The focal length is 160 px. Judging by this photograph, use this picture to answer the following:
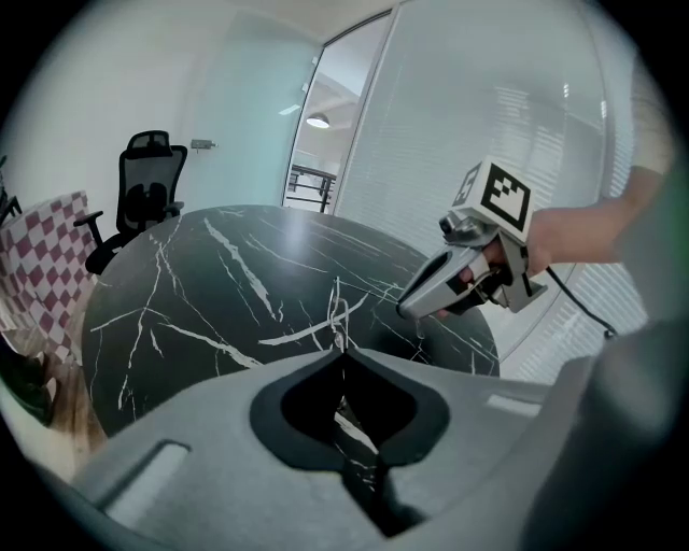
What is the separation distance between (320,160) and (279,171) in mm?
935

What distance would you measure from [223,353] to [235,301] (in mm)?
67

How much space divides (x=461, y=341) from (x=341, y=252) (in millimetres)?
292

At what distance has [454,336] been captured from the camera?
0.212 metres

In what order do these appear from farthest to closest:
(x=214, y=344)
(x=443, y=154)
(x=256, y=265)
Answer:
(x=443, y=154), (x=256, y=265), (x=214, y=344)

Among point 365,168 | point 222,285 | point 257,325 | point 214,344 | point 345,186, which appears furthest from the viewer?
point 345,186

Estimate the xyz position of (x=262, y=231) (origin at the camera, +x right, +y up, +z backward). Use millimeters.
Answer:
(-188, 90, -359)

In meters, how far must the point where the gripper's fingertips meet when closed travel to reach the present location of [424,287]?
0.102

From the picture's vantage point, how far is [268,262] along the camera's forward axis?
0.845 ft

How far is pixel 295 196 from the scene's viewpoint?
200.3cm

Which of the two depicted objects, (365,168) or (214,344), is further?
(365,168)

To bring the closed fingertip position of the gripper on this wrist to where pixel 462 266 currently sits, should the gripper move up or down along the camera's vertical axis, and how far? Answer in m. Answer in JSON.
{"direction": "up", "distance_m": 0.056}

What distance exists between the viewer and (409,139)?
58.1cm

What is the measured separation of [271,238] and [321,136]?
248.4 centimetres

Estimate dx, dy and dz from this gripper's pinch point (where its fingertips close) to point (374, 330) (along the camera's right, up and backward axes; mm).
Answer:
(32, -22, -79)

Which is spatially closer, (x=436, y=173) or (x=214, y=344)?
(x=214, y=344)

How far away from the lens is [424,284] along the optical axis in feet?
0.544

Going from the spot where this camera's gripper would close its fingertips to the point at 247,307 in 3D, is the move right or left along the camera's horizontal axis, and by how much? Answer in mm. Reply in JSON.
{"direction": "left", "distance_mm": 115}

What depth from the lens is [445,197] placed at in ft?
1.738

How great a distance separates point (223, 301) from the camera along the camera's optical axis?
6.35 inches

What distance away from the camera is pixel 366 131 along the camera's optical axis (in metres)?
0.731

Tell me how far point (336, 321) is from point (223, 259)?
201 mm

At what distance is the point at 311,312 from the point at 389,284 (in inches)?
6.67

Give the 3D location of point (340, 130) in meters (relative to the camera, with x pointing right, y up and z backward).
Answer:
(-0.007, 2.129, -2.040)

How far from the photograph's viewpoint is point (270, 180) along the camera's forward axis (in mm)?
1462

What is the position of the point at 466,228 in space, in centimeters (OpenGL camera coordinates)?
(12.9, 4.2, -14.1)

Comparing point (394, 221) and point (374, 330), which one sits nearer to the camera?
point (374, 330)
